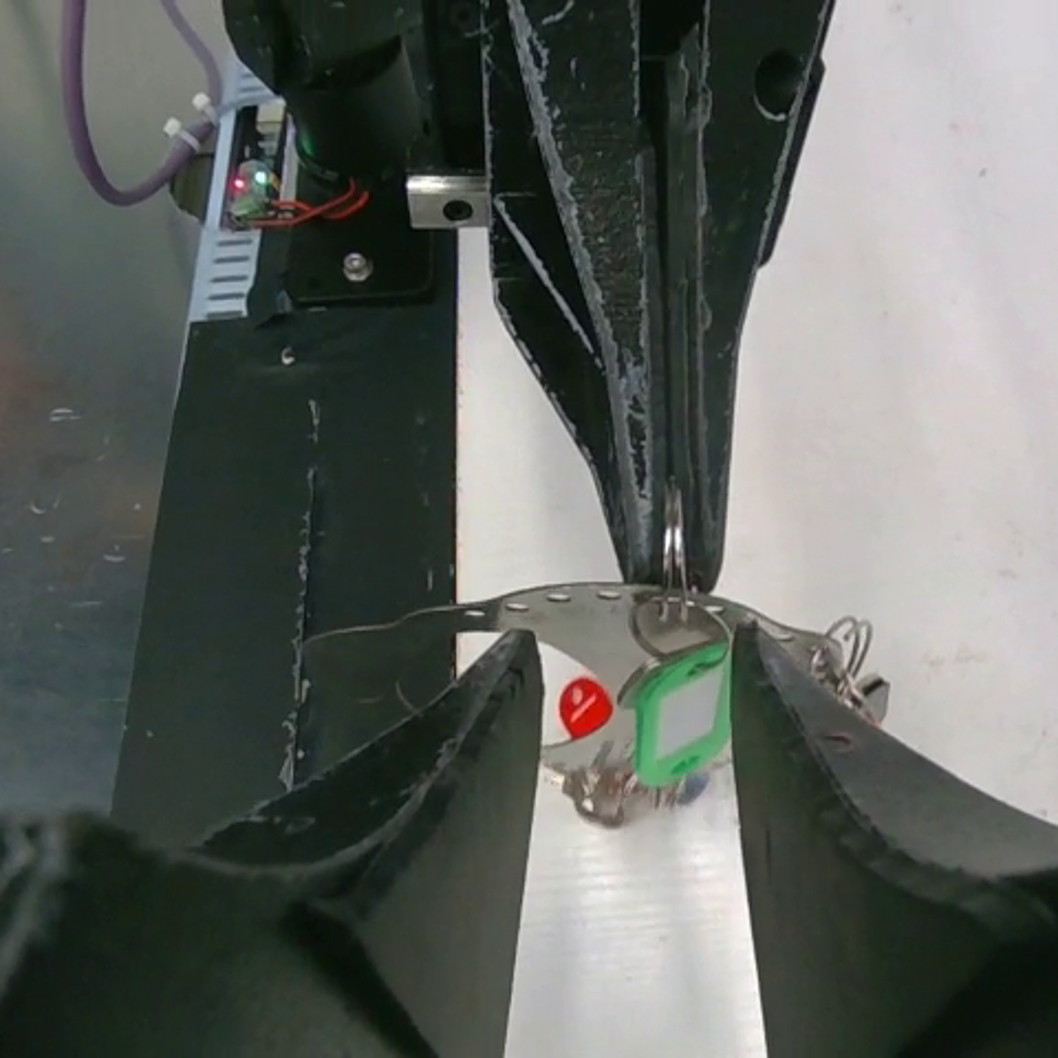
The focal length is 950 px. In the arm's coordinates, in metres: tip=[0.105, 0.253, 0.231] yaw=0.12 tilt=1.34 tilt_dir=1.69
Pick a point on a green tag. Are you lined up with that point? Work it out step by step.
Green tag: pixel (684, 693)
Spot straight below the gripper: (635, 690)
Error right in the image: about 0.009 m
Error up in the image: about 0.000 m
Image right, in the arm's axes = (cos(yaw), sin(yaw)) = (cos(0.12), sin(0.12)) = (0.993, 0.120)
Image up, in the arm's axes = (-sin(yaw), cos(yaw)) = (-0.120, 0.993)
Move = error right * image right + error up * image up = 0.009 * (0.993, 0.120) + 0.000 * (-0.120, 0.993) = (0.009, 0.001) m
Goal = tip + move = (0.105, 0.253) + (0.009, 0.001) = (0.114, 0.254) m
Length of the move = sqrt(0.009^2 + 0.001^2) = 0.009 m
Lined up (within 0.02 m)? 0.009 < 0.02, so yes
